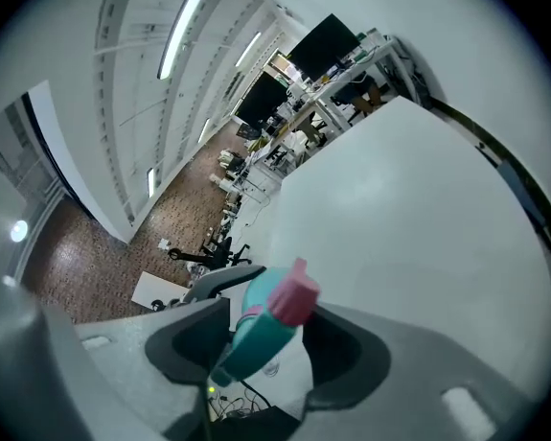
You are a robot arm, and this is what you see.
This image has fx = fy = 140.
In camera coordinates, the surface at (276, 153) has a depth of 3.12 m.
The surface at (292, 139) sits 3.45 m from the camera.
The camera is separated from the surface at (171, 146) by 3.53 m.
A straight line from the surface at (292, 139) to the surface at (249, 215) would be 2.21 m long.
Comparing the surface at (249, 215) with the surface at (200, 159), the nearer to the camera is the surface at (249, 215).
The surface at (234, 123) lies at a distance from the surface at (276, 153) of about 3.69 m.
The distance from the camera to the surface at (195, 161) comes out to 5.16 m.
